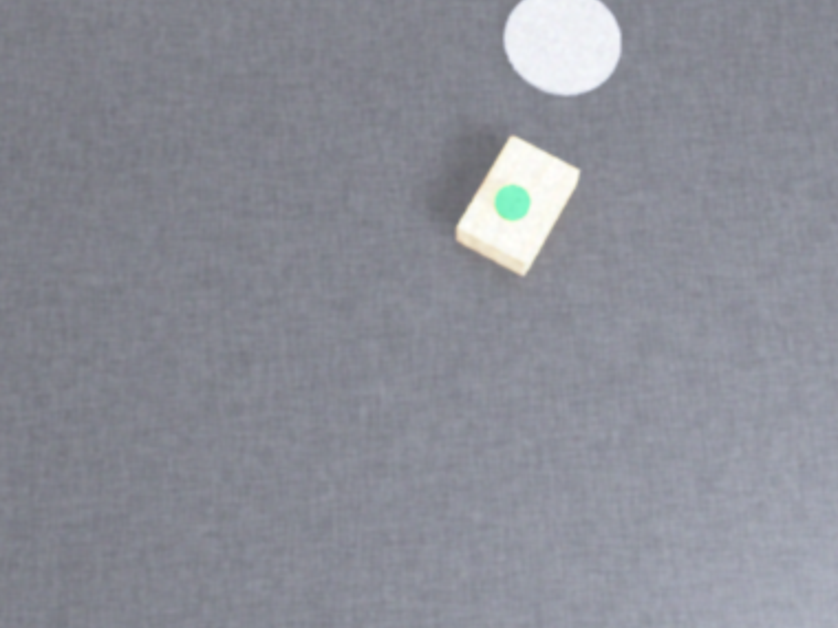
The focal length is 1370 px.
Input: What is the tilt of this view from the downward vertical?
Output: roughly 17 degrees
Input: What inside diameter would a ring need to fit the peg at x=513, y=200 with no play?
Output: roughly 0.027 m
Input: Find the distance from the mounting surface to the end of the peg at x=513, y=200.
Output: roughly 0.007 m
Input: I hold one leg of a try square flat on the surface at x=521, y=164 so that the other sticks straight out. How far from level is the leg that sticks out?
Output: roughly 90 degrees
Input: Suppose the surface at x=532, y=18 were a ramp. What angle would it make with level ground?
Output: roughly 0 degrees
